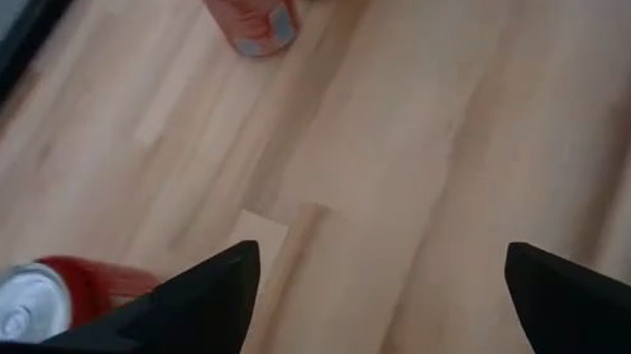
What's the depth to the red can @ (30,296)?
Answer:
~19.3 cm
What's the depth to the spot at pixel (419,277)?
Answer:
~28.1 cm
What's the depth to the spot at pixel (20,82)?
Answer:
~39.4 cm
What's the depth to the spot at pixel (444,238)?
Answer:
~28.6 cm
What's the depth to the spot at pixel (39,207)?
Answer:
~34.9 cm
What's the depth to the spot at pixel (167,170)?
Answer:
~34.1 cm
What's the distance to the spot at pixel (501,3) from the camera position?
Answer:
~33.7 cm
